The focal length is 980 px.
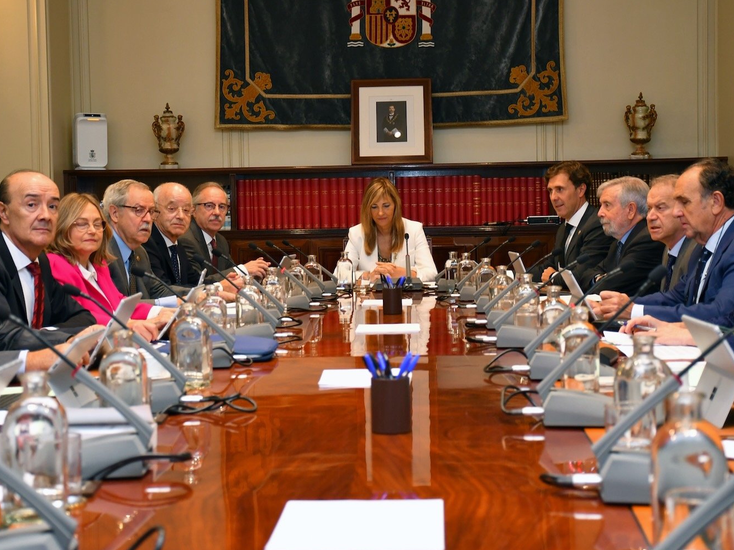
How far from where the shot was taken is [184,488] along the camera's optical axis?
1.43 m

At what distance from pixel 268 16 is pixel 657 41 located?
290 centimetres

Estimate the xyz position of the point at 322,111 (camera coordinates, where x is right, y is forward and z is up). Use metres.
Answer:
(-0.33, 7.36, 1.23)

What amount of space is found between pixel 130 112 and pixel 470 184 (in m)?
2.64

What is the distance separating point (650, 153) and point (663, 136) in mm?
164

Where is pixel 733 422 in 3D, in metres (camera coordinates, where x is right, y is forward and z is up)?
(0.67, 1.79, -0.27)

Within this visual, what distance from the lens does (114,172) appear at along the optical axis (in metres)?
7.08

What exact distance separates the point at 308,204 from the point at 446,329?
403cm

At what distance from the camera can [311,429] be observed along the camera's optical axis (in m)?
1.82

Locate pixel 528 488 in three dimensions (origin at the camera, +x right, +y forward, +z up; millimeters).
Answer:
(231, 1402, -307)

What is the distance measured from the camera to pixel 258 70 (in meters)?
7.34

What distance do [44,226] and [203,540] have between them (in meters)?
2.52

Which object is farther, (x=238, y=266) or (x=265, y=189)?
(x=265, y=189)

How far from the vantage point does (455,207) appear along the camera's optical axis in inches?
286

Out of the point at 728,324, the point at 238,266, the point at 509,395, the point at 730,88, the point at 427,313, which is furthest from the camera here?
the point at 730,88

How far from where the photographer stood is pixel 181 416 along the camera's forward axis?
1.97 m

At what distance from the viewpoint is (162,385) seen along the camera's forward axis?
203 cm

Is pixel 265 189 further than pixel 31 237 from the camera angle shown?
Yes

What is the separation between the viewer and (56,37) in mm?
7053

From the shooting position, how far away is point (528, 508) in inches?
51.6

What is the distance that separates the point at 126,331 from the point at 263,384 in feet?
1.54

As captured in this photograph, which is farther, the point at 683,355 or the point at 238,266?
the point at 238,266

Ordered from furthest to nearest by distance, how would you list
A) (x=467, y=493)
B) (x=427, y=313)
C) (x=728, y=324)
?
(x=427, y=313) → (x=728, y=324) → (x=467, y=493)
